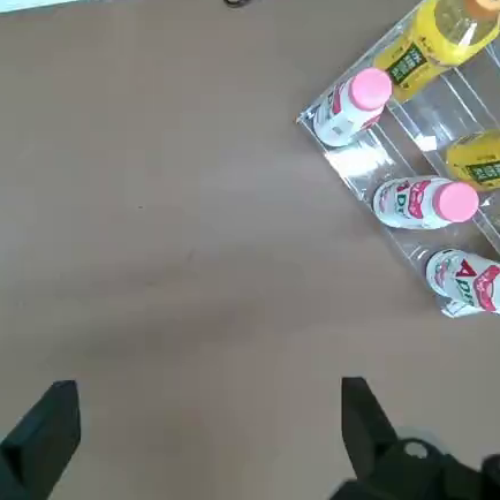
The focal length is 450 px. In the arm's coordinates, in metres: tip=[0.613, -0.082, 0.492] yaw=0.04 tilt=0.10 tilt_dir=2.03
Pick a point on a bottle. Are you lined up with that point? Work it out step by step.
Bottle: pixel (456, 22)
Spot straight below the gripper: (248, 255)
Error right in the image ≈ 0.174 m
Error up in the image ≈ 0.209 m
Image right, in the arm's axes = (cos(yaw), sin(yaw)) = (cos(0.04), sin(0.04)) = (0.999, 0.040)
Image up, in the arm's axes = (-sin(yaw), cos(yaw)) = (-0.040, 0.999)
Move = error right * image right + error up * image up = 0.174 * (0.999, 0.040) + 0.209 * (-0.040, 0.999) = (0.165, 0.216) m
New position = tip + move = (0.613, -0.082) + (0.165, 0.216) = (0.778, 0.134) m
Distance to move = sqrt(0.165^2 + 0.216^2) = 0.272 m
Lined up (within 0.02 m)? 0.272 >= 0.02, so no
